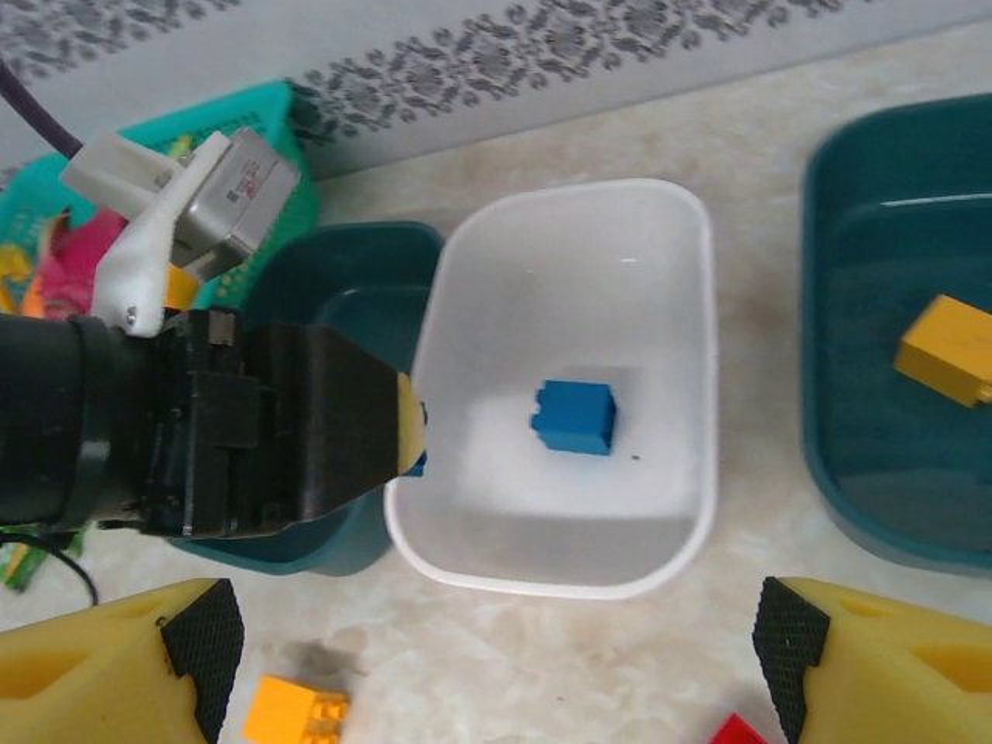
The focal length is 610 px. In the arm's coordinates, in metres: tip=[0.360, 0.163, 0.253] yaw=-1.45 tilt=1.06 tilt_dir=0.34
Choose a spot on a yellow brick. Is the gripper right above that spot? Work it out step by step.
Yellow brick: at (946, 352)
Going straight down, the gripper lands at: (686, 713)
Error right in the picture ≈ 0.149 m
Error up in the picture ≈ 0.143 m
Picture right, in the arm's axes = (cos(yaw), sin(yaw)) = (cos(-1.45), sin(-1.45)) = (0.121, -0.993)
Picture up, in the arm's axes = (-sin(yaw), cos(yaw)) = (0.993, 0.121)
Move = error right * picture right + error up * picture up = 0.149 * (0.121, -0.993) + 0.143 * (0.993, 0.121) = (0.160, -0.131) m
New position = tip + move = (0.360, 0.163) + (0.160, -0.131) = (0.520, 0.032) m
Distance to move = sqrt(0.160^2 + (-0.131)^2) = 0.207 m
Lined up (within 0.02 m)? 0.207 >= 0.02, so no
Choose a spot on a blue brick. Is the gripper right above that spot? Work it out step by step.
Blue brick: at (574, 419)
Going straight down, the gripper lands at: (686, 713)
Error right in the picture ≈ -0.033 m
Error up in the picture ≈ 0.144 m
Picture right, in the arm's axes = (cos(yaw), sin(yaw)) = (cos(-1.45), sin(-1.45)) = (0.121, -0.993)
Picture up, in the arm's axes = (-sin(yaw), cos(yaw)) = (0.993, 0.121)
Move = error right * picture right + error up * picture up = -0.033 * (0.121, -0.993) + 0.144 * (0.993, 0.121) = (0.139, 0.050) m
New position = tip + move = (0.360, 0.163) + (0.139, 0.050) = (0.499, 0.213) m
Distance to move = sqrt(0.139^2 + 0.050^2) = 0.148 m
Lined up (within 0.02 m)? 0.148 >= 0.02, so no
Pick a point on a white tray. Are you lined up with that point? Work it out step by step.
White tray: at (577, 282)
Going straight down, the gripper lands at: (686, 713)
Error right in the picture ≈ -0.028 m
Error up in the picture ≈ 0.261 m
Picture right, in the arm's axes = (cos(yaw), sin(yaw)) = (cos(-1.45), sin(-1.45)) = (0.121, -0.993)
Picture up, in the arm's axes = (-sin(yaw), cos(yaw)) = (0.993, 0.121)
Move = error right * picture right + error up * picture up = -0.028 * (0.121, -0.993) + 0.261 * (0.993, 0.121) = (0.256, 0.059) m
New position = tip + move = (0.360, 0.163) + (0.256, 0.059) = (0.616, 0.222) m
Distance to move = sqrt(0.256^2 + 0.059^2) = 0.263 m
Lined up (within 0.02 m)? 0.263 >= 0.02, so no
